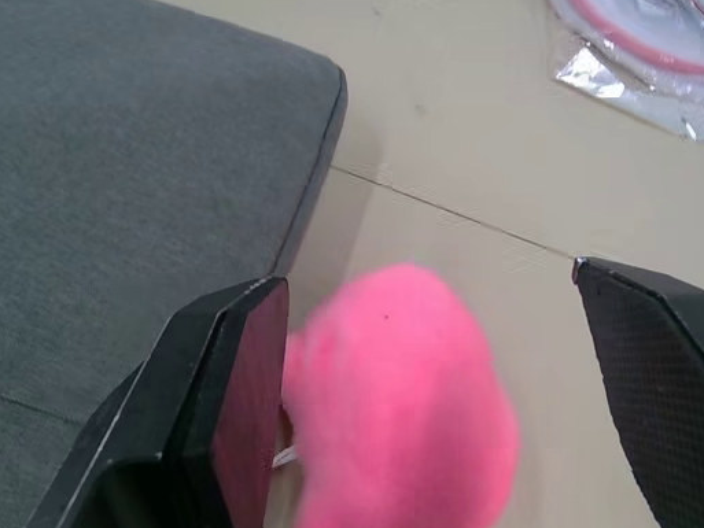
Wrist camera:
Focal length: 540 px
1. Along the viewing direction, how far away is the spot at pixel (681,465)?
6.8 centimeters
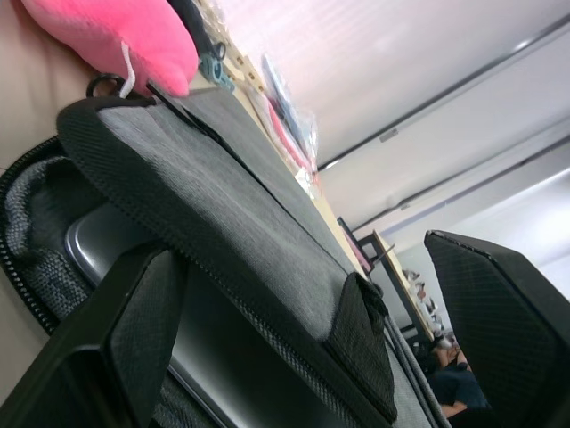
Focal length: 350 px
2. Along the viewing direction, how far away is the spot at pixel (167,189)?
8.7 centimeters
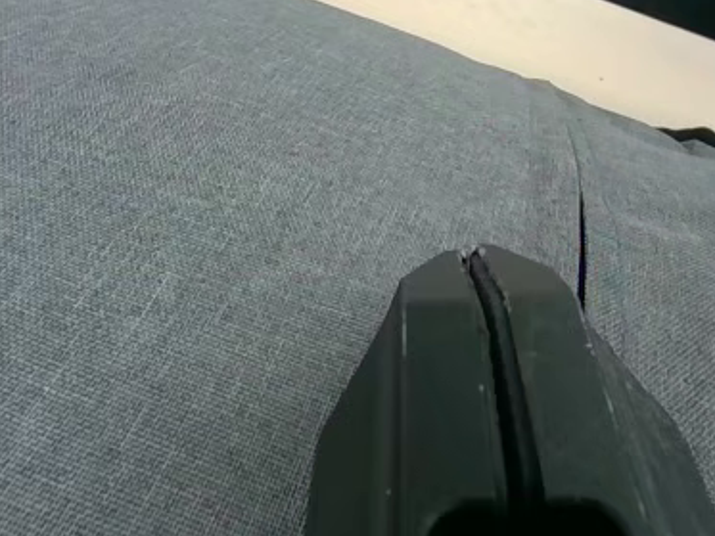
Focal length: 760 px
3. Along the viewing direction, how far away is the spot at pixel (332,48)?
20.3 centimeters
